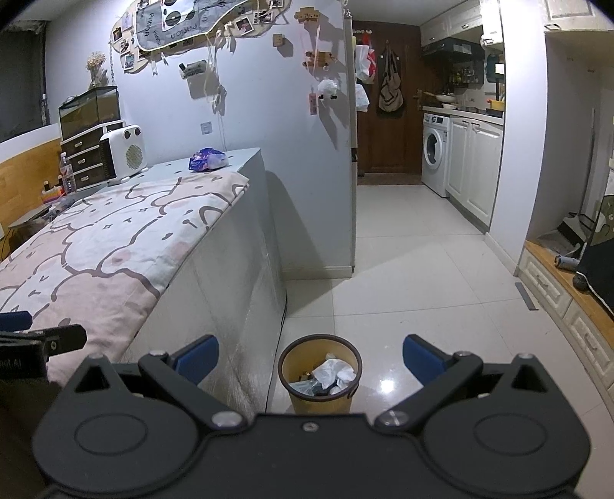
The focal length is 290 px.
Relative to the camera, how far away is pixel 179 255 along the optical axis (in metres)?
0.410

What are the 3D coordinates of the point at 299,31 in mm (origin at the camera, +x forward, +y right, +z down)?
(929, -61, -1021)

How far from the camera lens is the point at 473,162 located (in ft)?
6.282

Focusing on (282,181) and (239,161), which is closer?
(239,161)

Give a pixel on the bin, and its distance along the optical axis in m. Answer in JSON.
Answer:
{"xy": [319, 374], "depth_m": 0.834}

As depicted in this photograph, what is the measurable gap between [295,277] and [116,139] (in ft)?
3.860

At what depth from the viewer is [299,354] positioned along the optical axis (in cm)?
90.0

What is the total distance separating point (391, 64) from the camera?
2587mm

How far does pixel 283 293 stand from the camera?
137.1 centimetres

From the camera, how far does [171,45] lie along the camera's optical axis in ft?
3.026

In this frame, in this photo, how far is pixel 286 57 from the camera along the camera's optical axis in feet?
3.283

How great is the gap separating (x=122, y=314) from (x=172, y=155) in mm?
1240

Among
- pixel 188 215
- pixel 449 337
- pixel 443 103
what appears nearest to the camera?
pixel 188 215

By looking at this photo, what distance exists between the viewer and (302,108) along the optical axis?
113.5cm

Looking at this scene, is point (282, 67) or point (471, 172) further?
point (471, 172)

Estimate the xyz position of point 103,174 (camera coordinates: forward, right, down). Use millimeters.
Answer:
(1040, -999, -440)

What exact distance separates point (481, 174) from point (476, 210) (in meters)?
0.310

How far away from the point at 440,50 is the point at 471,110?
0.711m
